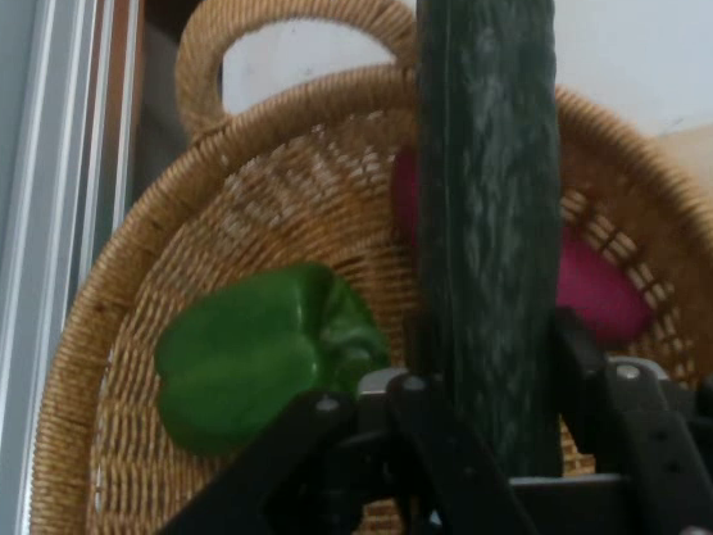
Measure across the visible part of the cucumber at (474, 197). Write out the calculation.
Real size ~ 3.1 cm
Opposite edges: (419, 198), (559, 197)
Size in the image = sqrt((559 - 419)**2 + (198 - 197)**2) = 140 px
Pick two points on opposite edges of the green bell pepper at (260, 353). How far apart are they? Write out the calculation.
Real size ~ 8.8 cm
Opposite edges: (158, 408), (361, 299)
Size in the image = sqrt((361 - 158)**2 + (408 - 299)**2) = 230 px
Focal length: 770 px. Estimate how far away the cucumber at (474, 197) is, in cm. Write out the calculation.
Distance from the camera = focal length * real size / size in the image = 770 * 3.1 / 140 = 17.1 cm
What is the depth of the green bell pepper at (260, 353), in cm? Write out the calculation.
Distance from the camera = focal length * real size / size in the image = 770 * 8.8 / 230 = 29.5 cm
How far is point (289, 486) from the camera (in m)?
0.12
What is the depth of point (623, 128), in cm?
24.8
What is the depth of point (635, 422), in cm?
11.5
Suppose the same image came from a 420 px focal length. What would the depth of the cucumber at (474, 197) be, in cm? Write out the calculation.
Distance from the camera = focal length * real size / size in the image = 420 * 3.1 / 140 = 9.3 cm
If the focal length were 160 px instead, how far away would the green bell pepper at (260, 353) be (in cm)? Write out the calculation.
Distance from the camera = focal length * real size / size in the image = 160 * 8.8 / 230 = 6.1 cm
